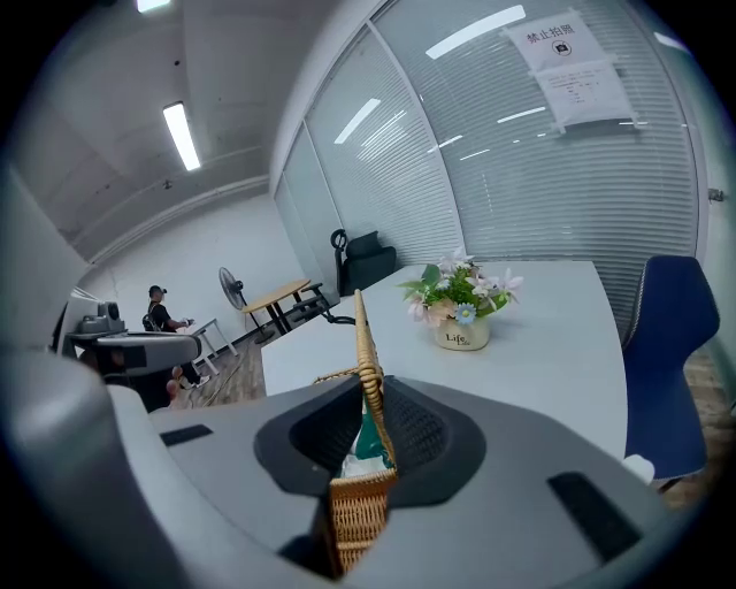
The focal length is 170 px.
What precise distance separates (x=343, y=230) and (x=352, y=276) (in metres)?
0.43

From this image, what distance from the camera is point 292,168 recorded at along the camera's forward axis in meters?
1.84

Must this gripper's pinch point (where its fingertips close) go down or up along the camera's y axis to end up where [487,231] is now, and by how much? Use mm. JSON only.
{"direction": "up", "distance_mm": 337}

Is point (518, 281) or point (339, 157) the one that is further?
point (339, 157)

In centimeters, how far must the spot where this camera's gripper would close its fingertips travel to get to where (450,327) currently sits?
28.3

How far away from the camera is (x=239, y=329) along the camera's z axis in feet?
9.43

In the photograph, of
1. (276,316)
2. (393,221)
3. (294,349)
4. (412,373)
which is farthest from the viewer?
(276,316)

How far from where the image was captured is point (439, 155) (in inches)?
26.55

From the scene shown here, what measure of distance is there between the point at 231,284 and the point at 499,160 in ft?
11.70

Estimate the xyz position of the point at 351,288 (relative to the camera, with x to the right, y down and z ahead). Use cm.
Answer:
(-16.7, -3.5, 138.4)

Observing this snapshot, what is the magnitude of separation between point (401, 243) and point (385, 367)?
92.2 cm

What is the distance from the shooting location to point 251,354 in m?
2.36

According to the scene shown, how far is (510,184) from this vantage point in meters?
0.53

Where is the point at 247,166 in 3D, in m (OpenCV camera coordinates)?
(-2.371, -2.411, 2.456)

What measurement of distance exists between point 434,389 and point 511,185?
848 millimetres

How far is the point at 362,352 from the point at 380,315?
1.689ft

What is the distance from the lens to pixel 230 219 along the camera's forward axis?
2.64 meters

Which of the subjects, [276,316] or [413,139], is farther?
[276,316]

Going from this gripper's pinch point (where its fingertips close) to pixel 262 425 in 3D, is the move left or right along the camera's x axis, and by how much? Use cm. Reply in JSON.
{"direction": "left", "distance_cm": 3.0}

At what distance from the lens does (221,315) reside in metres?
2.68

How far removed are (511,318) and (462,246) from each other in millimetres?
560

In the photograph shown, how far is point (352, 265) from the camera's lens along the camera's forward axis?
1380mm

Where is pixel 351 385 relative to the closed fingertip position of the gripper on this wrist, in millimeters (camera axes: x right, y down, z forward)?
(-6, 4, -8)

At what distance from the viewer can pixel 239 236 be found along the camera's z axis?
9.107ft

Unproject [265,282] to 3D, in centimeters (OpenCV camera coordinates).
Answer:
(-209.9, -19.8, 309.0)

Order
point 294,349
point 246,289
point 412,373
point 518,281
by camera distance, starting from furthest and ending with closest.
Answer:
point 246,289, point 294,349, point 412,373, point 518,281

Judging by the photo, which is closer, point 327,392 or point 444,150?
point 327,392
